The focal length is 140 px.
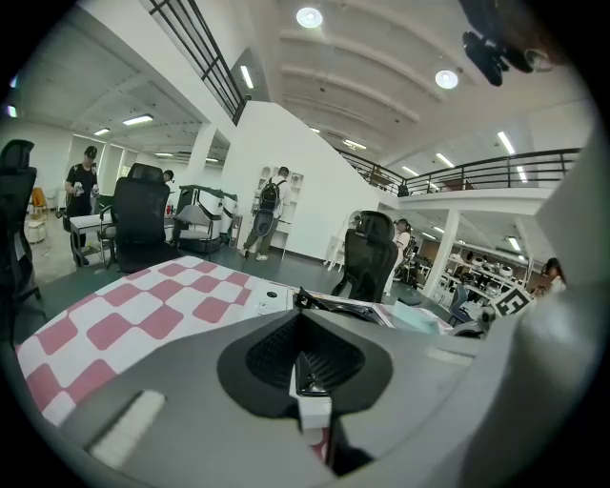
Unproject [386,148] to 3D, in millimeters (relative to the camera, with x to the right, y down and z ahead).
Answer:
(4563, -4955, 6190)

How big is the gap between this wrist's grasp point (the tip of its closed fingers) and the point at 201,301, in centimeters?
32.0

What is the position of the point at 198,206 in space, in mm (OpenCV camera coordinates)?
(-1535, -519, 1858)

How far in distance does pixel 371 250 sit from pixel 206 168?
249.86 inches

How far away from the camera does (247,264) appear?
2312 mm

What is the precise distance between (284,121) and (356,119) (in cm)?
452.3

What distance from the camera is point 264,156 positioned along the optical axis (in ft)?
9.787

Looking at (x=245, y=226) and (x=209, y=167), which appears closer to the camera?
(x=245, y=226)

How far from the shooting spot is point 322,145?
301.6 cm

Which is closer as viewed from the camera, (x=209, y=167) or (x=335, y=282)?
(x=335, y=282)

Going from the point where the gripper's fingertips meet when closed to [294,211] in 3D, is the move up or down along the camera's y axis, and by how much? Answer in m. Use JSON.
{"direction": "up", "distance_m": 0.735}

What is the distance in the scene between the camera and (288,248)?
3.378 m

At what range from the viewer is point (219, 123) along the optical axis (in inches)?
88.60

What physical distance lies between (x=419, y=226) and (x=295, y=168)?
6229mm

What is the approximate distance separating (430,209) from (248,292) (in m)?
5.222

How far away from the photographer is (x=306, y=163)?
3060mm

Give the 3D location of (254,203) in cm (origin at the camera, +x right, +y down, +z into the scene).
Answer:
(-106.6, -85.0, 311.5)

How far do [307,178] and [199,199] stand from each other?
7.365 ft

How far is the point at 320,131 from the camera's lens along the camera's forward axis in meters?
6.439

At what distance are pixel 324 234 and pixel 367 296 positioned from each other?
8.587ft

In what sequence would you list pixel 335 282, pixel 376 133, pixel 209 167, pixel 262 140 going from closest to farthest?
pixel 335 282
pixel 262 140
pixel 209 167
pixel 376 133

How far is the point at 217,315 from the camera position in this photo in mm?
272

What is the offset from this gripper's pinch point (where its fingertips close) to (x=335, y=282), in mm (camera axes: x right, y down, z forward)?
(660, 747, 2525)

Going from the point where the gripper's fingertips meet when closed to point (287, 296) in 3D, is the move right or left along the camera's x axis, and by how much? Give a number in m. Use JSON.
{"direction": "left", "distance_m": 0.037}

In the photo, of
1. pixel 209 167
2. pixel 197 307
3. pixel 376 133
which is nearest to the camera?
pixel 197 307

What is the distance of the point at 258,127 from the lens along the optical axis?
2875mm

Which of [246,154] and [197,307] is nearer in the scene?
[197,307]
